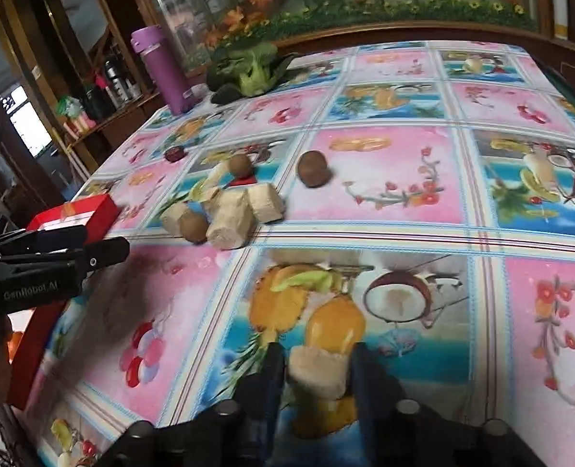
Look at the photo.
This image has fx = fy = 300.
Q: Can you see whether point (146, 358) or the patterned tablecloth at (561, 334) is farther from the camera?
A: point (146, 358)
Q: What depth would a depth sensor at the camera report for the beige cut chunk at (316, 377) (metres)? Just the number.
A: 0.099
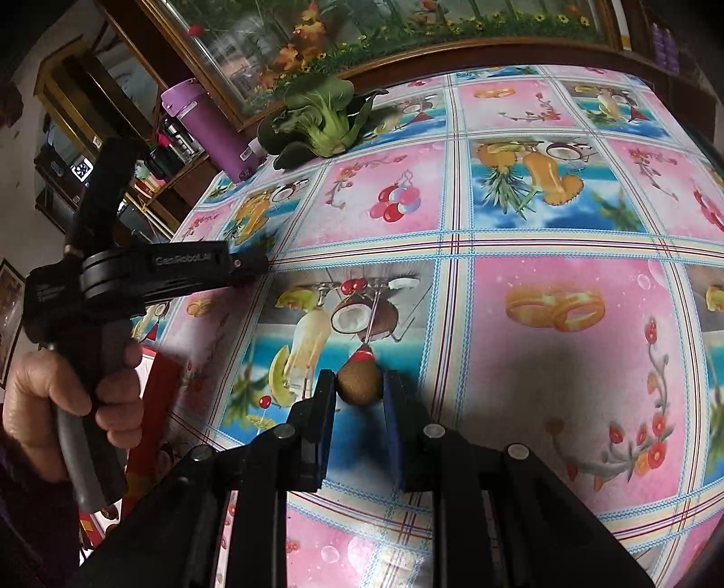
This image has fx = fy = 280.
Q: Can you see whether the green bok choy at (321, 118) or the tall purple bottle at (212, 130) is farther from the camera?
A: tall purple bottle
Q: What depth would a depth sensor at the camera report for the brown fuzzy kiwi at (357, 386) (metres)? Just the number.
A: 0.113
